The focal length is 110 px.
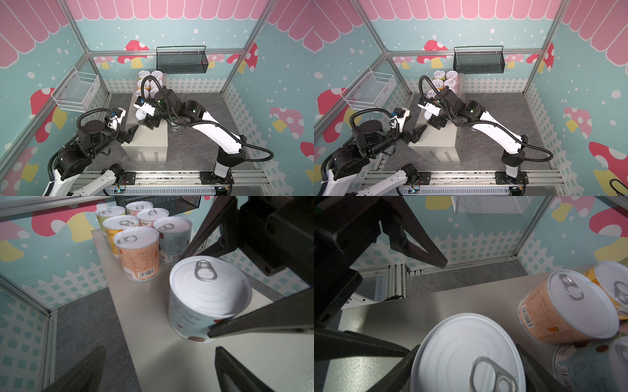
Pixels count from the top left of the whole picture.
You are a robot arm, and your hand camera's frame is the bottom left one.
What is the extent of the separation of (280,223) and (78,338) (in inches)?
25.98

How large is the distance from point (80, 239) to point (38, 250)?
168mm

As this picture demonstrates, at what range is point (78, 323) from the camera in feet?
1.774

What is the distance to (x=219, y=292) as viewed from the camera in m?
0.101

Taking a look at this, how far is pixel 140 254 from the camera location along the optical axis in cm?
16.6

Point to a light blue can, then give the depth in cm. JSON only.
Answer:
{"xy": [204, 297], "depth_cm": 9.9}

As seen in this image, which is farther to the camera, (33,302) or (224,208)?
(33,302)

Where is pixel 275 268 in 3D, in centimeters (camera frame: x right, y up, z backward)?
(11.0, 2.0, -10.4)

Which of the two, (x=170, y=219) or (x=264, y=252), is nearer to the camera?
(x=264, y=252)

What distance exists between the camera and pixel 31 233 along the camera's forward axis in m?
0.428

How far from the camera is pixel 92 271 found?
63.2 centimetres

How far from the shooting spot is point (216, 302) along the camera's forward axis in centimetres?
9.5

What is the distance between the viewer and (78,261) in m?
0.568

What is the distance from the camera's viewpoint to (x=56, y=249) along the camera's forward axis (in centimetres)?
49.4

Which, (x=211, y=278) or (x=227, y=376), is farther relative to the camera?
(x=211, y=278)

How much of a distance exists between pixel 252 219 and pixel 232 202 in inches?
1.01

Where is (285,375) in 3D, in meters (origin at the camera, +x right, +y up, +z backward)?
(0.126, -0.080, -0.110)

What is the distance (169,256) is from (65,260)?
0.579 m
